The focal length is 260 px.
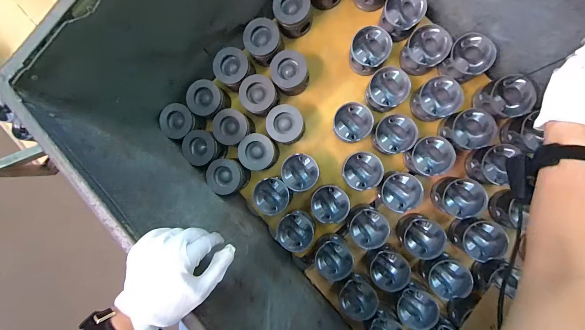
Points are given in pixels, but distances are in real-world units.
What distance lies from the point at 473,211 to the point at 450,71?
12.50 inches

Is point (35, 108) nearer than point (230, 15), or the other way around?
point (35, 108)

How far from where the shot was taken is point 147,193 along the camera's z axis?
0.429 meters

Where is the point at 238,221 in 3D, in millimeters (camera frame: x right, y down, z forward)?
(-131, 136, 637)

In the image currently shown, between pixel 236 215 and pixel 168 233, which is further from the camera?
pixel 236 215

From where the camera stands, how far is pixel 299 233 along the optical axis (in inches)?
25.85

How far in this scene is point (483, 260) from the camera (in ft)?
1.855

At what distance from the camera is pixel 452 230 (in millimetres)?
636

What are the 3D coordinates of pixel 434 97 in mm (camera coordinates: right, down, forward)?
(334, -159, 618)

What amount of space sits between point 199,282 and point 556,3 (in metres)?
0.678

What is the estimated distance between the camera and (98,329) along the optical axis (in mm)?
279

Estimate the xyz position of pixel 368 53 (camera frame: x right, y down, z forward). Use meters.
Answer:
(0.184, -0.272, 0.640)

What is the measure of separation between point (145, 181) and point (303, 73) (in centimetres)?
41.6

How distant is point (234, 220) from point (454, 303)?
55.8 cm

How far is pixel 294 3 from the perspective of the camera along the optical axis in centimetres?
62.2

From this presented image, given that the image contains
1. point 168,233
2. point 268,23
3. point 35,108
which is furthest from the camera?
point 268,23

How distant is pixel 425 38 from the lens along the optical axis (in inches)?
23.76

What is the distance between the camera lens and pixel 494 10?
0.512 meters

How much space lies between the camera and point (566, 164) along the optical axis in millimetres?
324

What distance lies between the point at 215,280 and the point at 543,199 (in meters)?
0.421

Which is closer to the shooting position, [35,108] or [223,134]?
[35,108]

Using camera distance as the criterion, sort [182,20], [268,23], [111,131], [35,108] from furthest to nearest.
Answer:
[268,23]
[182,20]
[111,131]
[35,108]

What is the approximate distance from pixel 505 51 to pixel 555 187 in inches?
15.24
